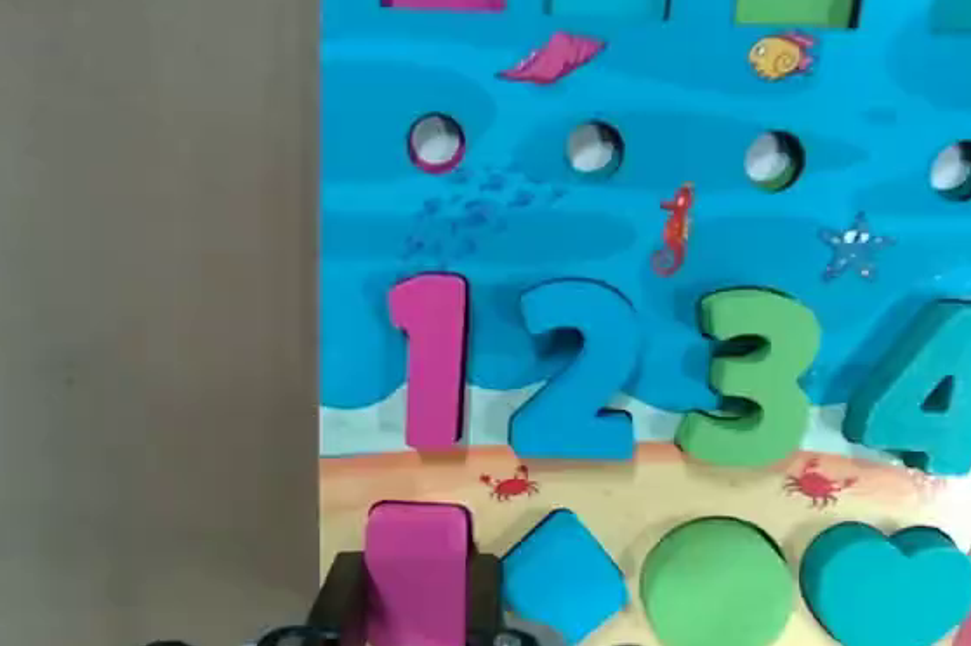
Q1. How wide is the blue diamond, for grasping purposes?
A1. Around 2.5 cm, I'd say.

